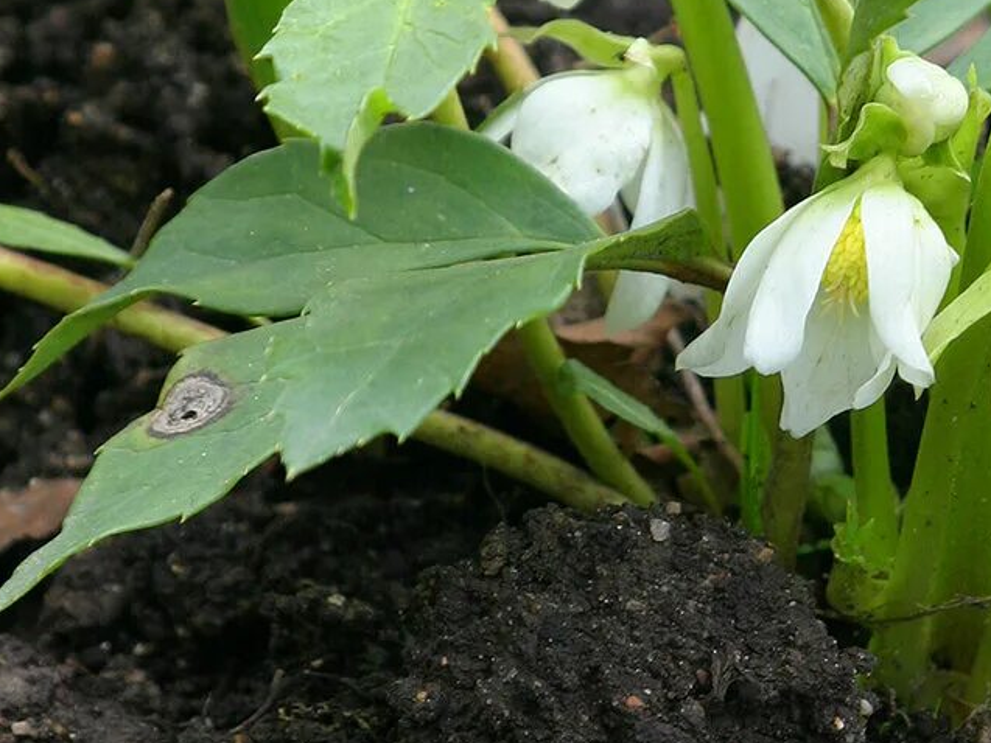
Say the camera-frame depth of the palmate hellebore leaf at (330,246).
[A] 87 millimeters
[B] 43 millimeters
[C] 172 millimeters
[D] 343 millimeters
D
